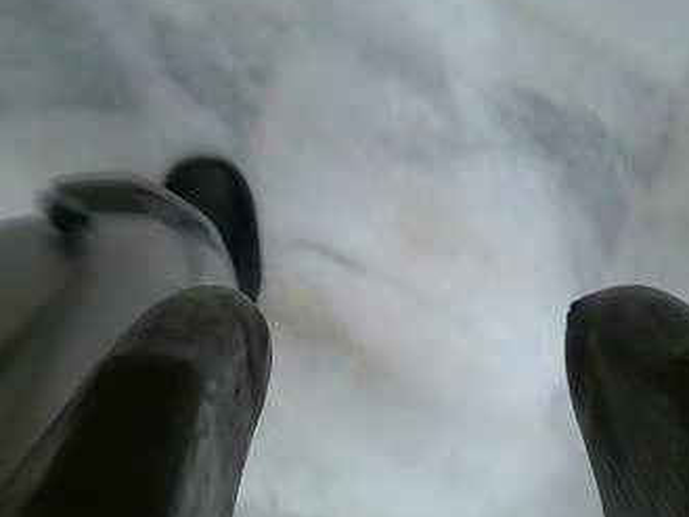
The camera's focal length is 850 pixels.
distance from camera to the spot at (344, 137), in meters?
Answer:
0.614 m
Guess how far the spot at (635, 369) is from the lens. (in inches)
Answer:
3.1 in
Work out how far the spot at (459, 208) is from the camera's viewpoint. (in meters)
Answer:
0.627 m
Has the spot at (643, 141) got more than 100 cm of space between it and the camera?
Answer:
no
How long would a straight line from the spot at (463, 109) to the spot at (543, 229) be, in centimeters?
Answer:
10.8 cm
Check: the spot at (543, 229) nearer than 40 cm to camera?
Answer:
no
